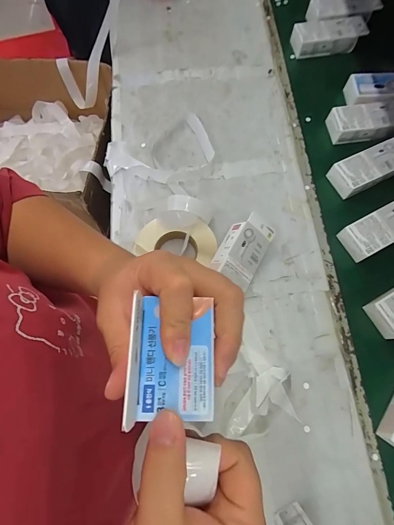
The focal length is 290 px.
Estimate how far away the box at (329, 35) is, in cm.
74.9
